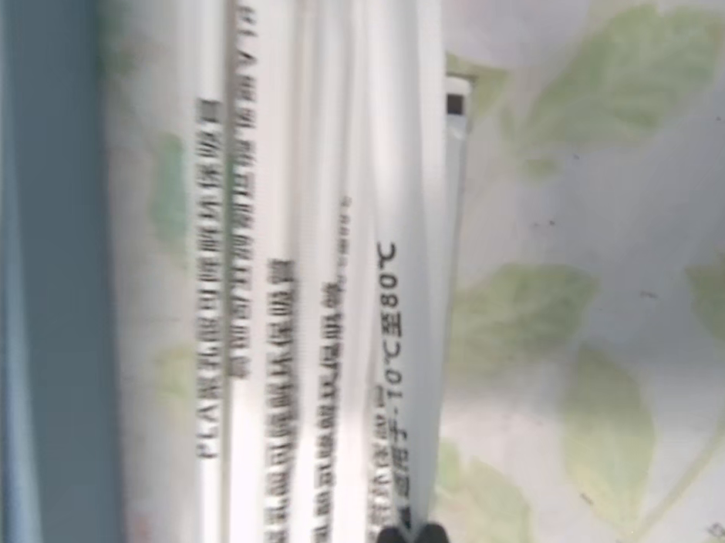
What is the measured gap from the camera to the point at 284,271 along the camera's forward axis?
14.2cm

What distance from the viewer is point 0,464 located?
0.500ft

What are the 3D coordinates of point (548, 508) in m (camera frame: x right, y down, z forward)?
(0.053, 0.062, 0.147)

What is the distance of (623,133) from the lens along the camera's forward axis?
13.1 centimetres

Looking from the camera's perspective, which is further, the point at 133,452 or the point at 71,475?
the point at 133,452

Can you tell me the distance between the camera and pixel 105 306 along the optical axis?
0.480ft

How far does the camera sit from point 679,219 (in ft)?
0.434

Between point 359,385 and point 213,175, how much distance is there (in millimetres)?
66

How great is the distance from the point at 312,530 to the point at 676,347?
0.110 m

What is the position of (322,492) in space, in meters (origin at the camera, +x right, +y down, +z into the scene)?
(-0.010, 0.056, 0.147)

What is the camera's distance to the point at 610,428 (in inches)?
5.58

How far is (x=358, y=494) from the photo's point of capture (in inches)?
5.67

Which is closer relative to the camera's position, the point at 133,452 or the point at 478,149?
the point at 478,149

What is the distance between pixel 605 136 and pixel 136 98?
12.4 centimetres

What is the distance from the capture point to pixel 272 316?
144 millimetres

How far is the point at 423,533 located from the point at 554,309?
0.234ft

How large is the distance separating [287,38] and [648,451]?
0.468ft

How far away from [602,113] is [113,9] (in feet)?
0.426

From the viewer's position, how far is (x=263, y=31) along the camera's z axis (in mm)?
134

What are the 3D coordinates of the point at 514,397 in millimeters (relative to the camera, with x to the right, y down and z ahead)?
(43, 32, 143)
